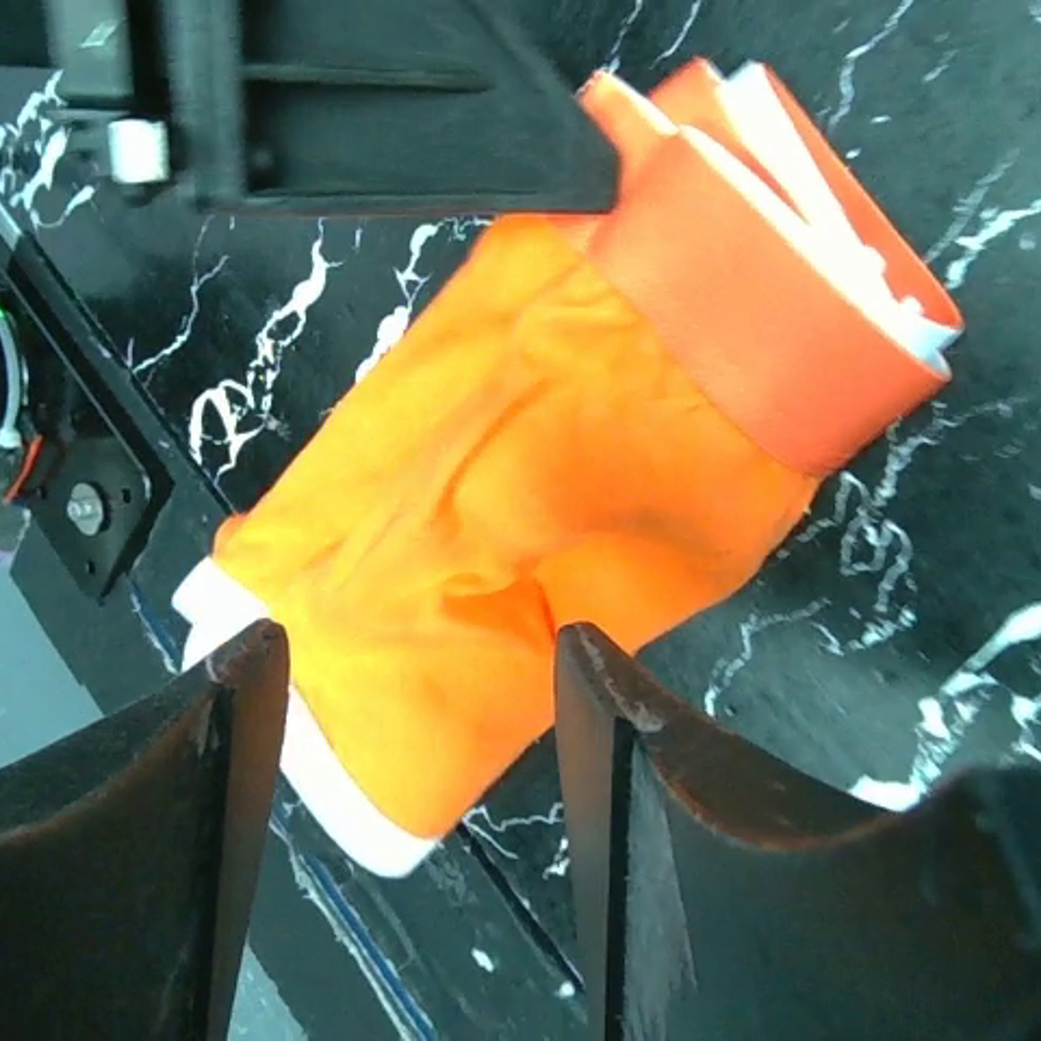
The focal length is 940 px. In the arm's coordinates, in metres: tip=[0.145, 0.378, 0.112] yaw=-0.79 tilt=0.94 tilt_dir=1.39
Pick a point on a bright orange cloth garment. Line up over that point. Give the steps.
Bright orange cloth garment: pixel (562, 471)
Spot straight below the gripper: (628, 570)
Error right in the image ≈ -0.013 m
Error up in the image ≈ 0.021 m
Image right, in the arm's axes = (cos(yaw), sin(yaw)) = (cos(-0.79), sin(-0.79)) = (0.704, -0.710)
Image up, in the arm's axes = (-sin(yaw), cos(yaw)) = (0.710, 0.704)
Move = error right · image right + error up · image up = -0.013 · (0.704, -0.710) + 0.021 · (0.710, 0.704) = (0.006, 0.024) m
Goal = tip + move = (0.145, 0.378) + (0.006, 0.024) = (0.151, 0.402) m
Distance to move = √(0.006² + 0.024²) = 0.025 m
Already lined up (within 0.02 m)? 0.025 ≥ 0.02, so no
